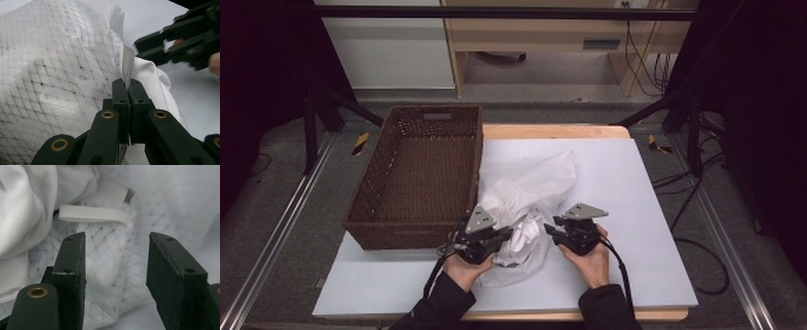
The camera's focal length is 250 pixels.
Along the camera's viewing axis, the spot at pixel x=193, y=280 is 7.2cm out.
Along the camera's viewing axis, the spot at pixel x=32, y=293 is 6.8cm out.
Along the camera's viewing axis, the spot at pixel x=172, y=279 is 7.8cm out.
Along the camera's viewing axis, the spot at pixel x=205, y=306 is 7.0cm out.
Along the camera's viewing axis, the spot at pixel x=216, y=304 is 6.4cm out.
